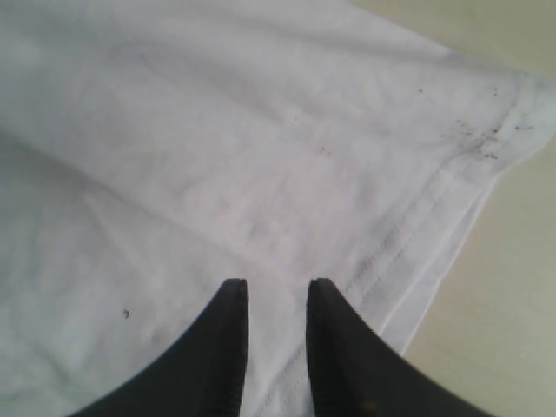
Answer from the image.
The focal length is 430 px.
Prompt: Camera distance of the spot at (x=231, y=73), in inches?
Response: 6.9 in

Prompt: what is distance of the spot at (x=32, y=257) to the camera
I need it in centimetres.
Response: 18.5 cm

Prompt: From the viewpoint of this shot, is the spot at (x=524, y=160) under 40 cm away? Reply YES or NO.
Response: YES

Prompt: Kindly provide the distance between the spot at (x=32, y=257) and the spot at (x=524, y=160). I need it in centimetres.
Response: 21.1 cm

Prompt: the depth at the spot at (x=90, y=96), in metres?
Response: 0.179 m

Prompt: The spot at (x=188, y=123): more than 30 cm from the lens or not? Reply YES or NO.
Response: NO

